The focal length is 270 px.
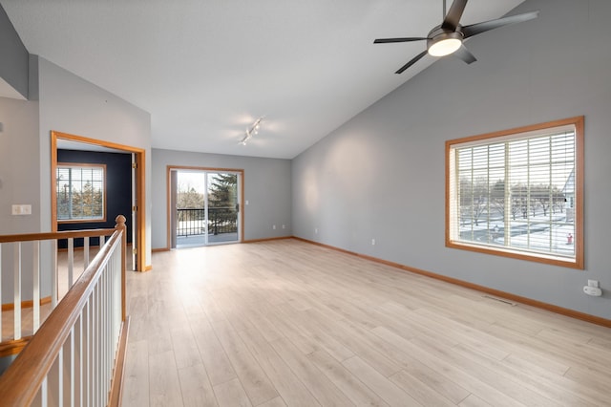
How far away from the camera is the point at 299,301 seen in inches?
132

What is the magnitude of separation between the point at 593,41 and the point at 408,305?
3429 millimetres

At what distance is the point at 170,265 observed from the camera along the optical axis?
16.8ft

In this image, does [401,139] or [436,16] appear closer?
[436,16]

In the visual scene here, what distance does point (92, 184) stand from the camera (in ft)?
22.3

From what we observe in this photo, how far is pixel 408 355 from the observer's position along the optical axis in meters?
2.21

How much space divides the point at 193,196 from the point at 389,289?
5.77 m

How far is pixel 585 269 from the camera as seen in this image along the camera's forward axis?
114 inches

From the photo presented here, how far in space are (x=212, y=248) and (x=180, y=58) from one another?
177 inches

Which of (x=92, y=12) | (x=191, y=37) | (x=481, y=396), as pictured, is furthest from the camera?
(x=191, y=37)

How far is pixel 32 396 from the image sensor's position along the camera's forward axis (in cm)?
52

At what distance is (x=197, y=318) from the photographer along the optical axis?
9.45ft

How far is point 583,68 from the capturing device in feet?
9.47

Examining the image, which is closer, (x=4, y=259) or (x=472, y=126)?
(x=4, y=259)

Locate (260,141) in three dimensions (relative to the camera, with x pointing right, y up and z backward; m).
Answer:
(-1.10, 1.49, -6.58)

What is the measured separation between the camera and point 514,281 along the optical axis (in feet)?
11.2

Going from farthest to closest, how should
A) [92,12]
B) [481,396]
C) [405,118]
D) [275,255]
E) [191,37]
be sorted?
[275,255], [405,118], [191,37], [92,12], [481,396]

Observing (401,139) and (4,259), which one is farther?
(401,139)

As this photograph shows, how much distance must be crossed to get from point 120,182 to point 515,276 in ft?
27.6

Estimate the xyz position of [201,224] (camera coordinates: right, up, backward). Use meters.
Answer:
(-3.09, -0.64, -8.09)

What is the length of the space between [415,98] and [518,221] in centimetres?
241

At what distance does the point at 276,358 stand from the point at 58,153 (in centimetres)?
745

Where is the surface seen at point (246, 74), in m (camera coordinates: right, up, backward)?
(-0.82, 1.80, -3.80)
